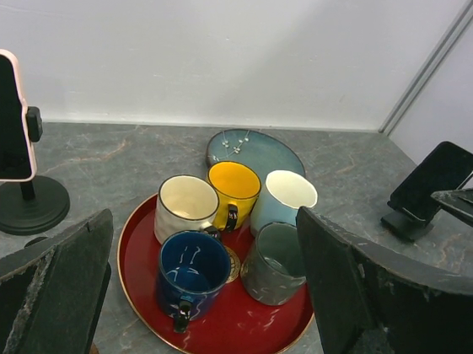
If someone wants to set a spoon beside the yellow mug at 235,186 on the same side as the gripper, which side, right or left, in the camera's view should they use? Answer: Left.
Which would a vertical shutter slit moving right-to-left across the frame expose last, the pale blue mug at 286,195 or the dark blue mug at 193,266? Answer: The dark blue mug.
A point further along the ray from the dark blue mug at 193,266 past the pale blue mug at 286,195 lies on which side of the pale blue mug at 286,195, left or right? Answer: Right.
To close the horizontal gap between the yellow mug at 235,186 and the gripper by moving only the yellow mug at 235,186, should it be shifted left or right? Answer: Left.
